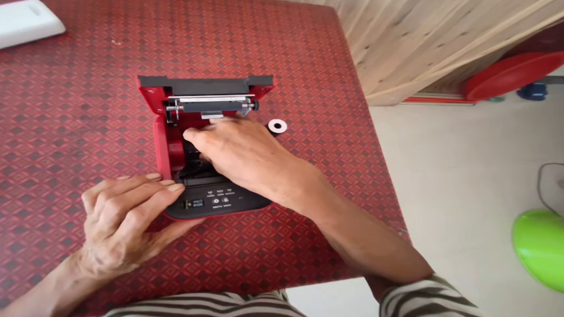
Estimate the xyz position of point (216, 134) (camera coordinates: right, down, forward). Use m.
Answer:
(-0.058, -0.029, 0.178)

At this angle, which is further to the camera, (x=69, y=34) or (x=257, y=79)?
(x=69, y=34)

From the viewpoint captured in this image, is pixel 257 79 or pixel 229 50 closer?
pixel 257 79

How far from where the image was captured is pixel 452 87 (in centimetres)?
187.9

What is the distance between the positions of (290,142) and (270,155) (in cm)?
19.8

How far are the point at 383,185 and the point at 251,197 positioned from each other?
0.962 feet

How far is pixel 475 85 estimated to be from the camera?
1.875m

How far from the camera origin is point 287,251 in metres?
0.327

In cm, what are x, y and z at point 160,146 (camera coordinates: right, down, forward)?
(-13.1, -1.6, 20.4)

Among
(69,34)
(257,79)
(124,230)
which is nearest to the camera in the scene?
(124,230)

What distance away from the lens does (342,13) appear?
2.268ft

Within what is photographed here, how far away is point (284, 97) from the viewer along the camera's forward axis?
395 millimetres

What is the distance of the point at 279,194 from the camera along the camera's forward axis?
181 millimetres

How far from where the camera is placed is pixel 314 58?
450 mm

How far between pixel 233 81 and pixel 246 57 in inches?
10.41

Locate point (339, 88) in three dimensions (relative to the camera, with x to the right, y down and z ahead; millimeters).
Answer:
(110, -185, 453)

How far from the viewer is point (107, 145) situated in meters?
0.251

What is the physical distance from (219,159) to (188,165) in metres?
0.070

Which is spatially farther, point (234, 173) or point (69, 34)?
point (69, 34)

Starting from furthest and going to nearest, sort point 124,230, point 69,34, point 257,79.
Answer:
point 69,34 → point 257,79 → point 124,230

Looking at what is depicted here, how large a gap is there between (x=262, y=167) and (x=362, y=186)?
28.5 centimetres

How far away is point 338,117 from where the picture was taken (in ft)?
1.419

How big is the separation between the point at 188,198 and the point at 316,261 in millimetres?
251
